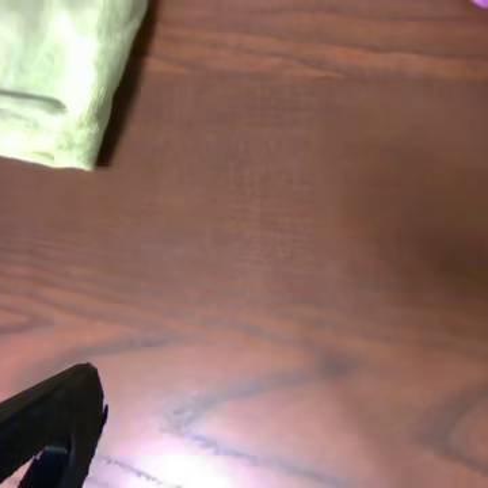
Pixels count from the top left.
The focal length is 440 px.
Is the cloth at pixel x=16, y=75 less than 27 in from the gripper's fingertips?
Yep

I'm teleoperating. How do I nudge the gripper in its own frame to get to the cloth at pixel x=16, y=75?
Left: 8.0 in, up: 2.0 in, forward: 9.7 in

